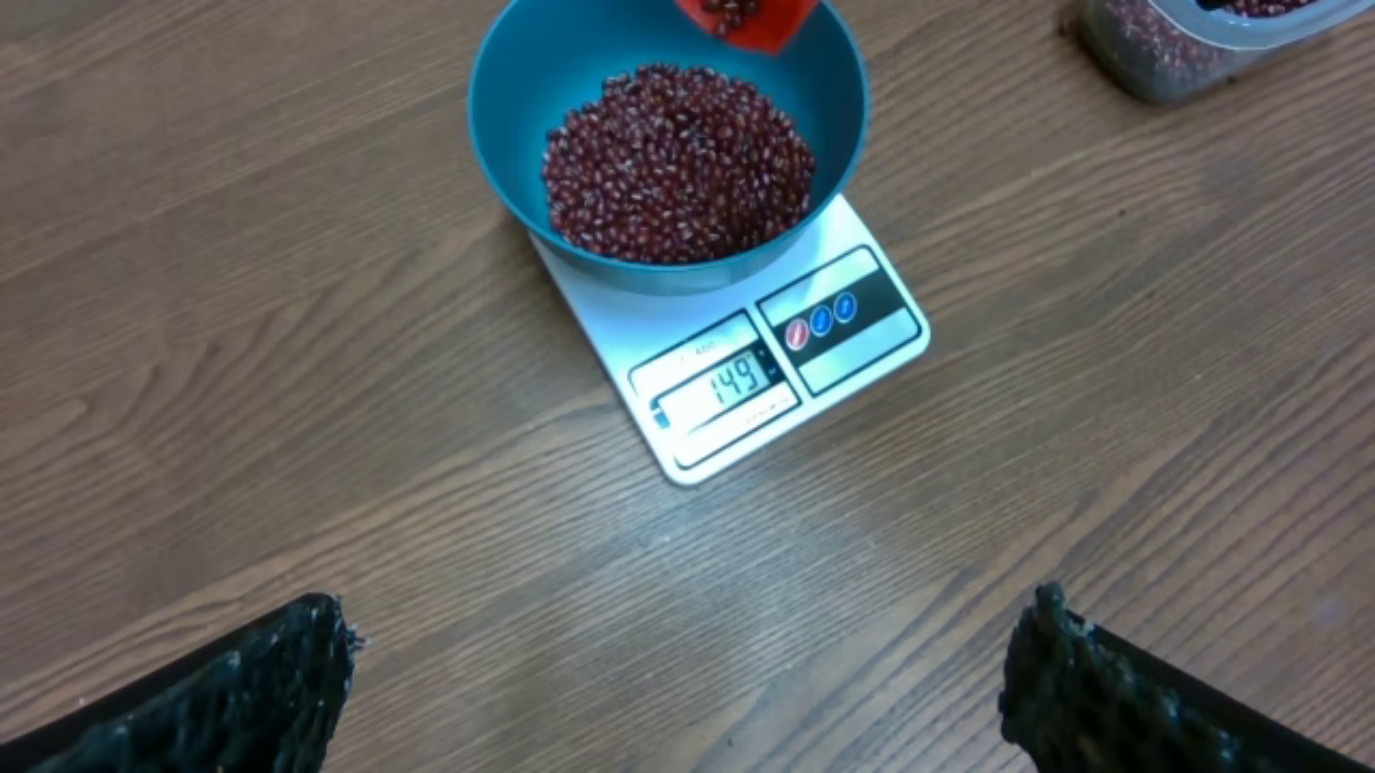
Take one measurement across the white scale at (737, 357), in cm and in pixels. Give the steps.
True size: about 15.3 cm
Edges: (605, 370), (863, 223)
Size in pixels = sqrt((863 - 605)^2 + (370 - 223)^2) = 297 px
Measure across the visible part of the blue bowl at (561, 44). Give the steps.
True size: about 16.0 cm
Edges: (473, 147), (860, 147)
Size in pixels = 860 - 473 = 387 px
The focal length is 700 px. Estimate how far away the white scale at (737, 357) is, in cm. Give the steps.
Distance from the camera = focal length * true size / size in pixels = 700 * 15.3 / 297 = 36.1 cm
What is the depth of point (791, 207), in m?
0.329
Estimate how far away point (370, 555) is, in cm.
33.3
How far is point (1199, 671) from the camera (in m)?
0.319
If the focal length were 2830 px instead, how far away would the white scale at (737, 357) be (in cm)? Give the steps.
Distance from the camera = focal length * true size / size in pixels = 2830 * 15.3 / 297 = 145.8 cm
